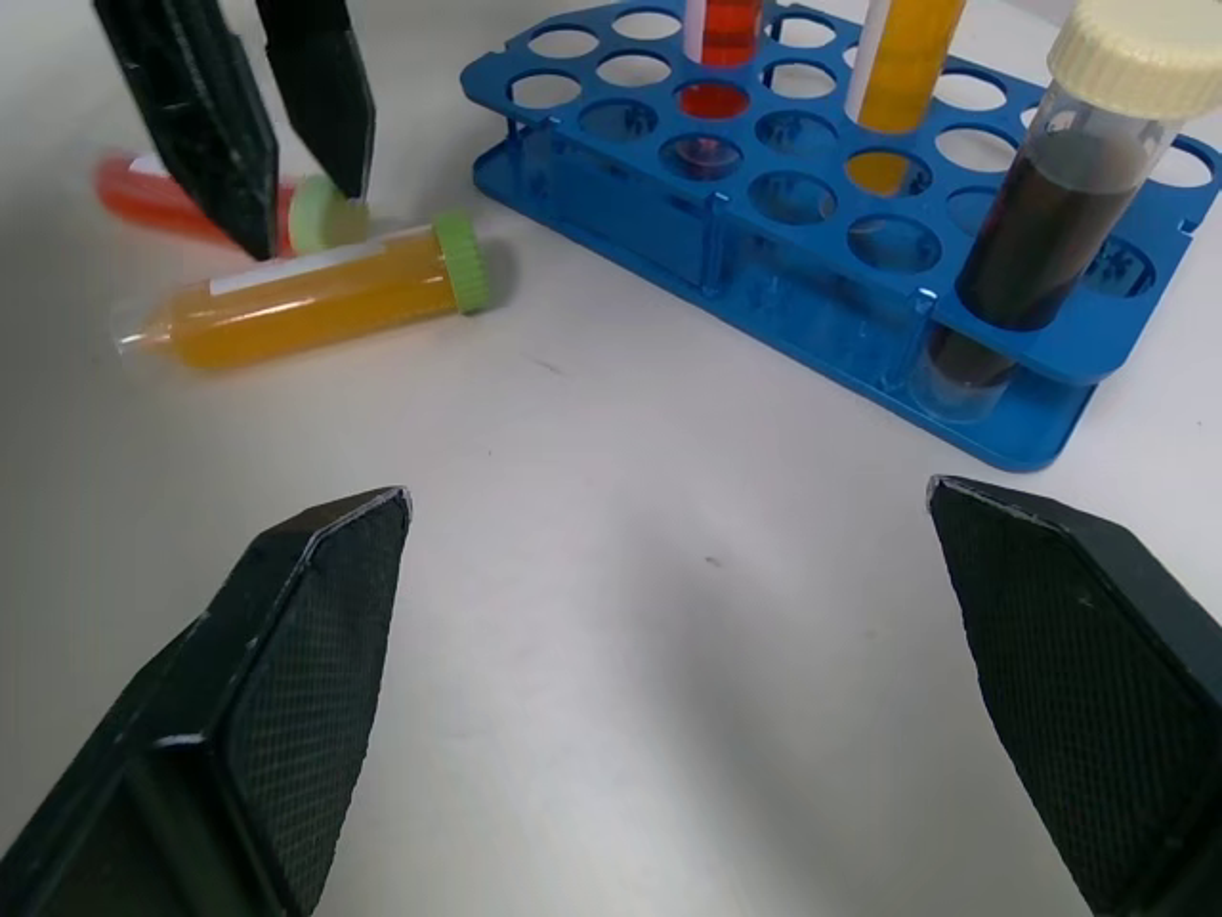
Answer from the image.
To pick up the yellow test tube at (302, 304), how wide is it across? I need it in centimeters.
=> 2.8 centimeters
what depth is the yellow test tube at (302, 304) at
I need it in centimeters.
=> 24.3 centimeters
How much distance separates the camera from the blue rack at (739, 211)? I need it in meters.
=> 0.236 meters
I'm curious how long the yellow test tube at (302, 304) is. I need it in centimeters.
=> 12.5 centimeters
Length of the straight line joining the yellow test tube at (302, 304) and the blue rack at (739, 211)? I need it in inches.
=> 5.6 inches
